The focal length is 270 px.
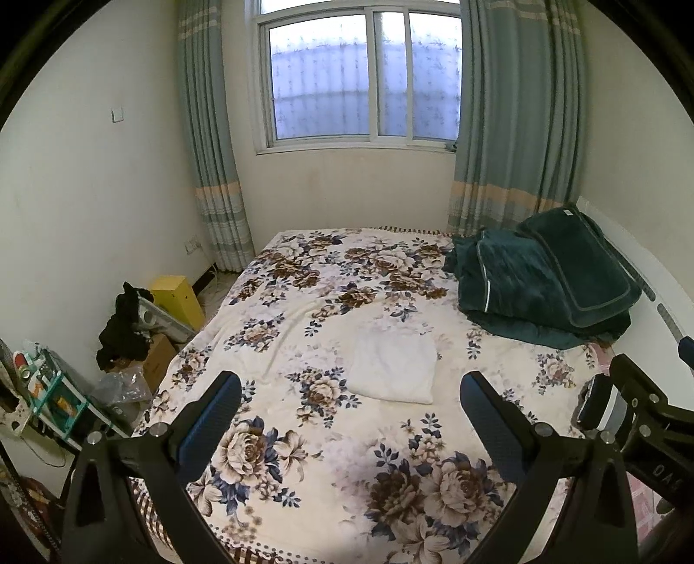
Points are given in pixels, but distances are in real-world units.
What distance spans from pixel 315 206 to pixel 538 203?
1516 mm

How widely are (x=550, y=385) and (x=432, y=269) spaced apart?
0.748 meters

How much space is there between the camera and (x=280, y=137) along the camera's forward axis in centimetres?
165.6

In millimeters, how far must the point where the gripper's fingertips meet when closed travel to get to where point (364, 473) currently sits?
605

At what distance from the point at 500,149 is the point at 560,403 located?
1373 mm

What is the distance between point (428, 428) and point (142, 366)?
1.383 meters

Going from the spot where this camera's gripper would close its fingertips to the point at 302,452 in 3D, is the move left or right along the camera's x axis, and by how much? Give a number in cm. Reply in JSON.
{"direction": "left", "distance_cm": 12.4}

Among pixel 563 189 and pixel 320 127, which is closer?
pixel 563 189

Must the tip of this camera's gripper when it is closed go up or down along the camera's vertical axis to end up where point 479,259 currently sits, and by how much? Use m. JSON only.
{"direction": "up", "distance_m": 0.170}

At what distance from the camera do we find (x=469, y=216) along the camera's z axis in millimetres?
1488

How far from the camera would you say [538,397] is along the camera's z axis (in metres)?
0.666

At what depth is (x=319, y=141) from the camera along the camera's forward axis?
159.6 cm

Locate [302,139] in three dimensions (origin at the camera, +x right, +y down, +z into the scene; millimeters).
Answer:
(-333, -1090, 1629)

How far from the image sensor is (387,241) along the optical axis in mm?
1404

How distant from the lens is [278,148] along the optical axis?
1.595 meters

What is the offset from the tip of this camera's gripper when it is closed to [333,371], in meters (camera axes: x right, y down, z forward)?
(-0.051, 0.224, 0.692)

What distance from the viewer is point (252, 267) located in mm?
1334

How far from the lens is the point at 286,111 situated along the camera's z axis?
1518mm

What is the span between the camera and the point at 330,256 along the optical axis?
1.327 metres

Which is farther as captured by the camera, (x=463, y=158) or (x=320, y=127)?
(x=320, y=127)

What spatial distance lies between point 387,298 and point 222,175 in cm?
144.0

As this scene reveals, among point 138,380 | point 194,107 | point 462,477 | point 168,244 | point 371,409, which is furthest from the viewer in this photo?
point 168,244

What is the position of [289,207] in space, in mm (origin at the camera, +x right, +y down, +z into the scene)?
(-426, -610, 1784)

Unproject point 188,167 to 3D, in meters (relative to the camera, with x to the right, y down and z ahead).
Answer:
(-1.233, -0.954, 1.568)

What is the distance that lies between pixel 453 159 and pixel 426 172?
197 mm

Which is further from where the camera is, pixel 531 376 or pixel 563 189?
pixel 563 189

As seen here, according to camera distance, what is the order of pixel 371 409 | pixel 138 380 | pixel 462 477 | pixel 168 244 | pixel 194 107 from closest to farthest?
pixel 462 477
pixel 371 409
pixel 138 380
pixel 194 107
pixel 168 244
